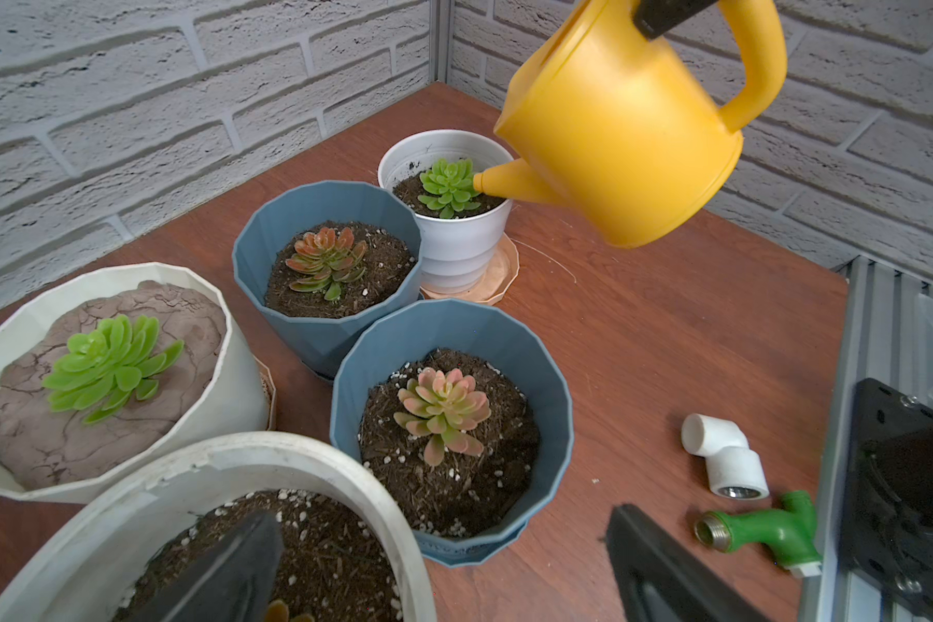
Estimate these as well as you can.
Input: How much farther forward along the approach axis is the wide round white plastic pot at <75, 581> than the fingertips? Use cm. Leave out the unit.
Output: 2.1
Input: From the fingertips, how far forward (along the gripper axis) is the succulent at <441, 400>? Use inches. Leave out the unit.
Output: 4.7
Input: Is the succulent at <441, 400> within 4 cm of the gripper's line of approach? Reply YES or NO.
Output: NO.
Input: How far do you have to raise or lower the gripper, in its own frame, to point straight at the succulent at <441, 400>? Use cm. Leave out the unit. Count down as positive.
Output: 5.8
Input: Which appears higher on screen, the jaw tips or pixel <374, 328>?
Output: Pixel <374, 328>.
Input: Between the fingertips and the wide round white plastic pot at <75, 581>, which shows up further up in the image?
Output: The fingertips.
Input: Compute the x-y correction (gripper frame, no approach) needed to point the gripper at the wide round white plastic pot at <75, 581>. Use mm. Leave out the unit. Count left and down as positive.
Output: 154, 67
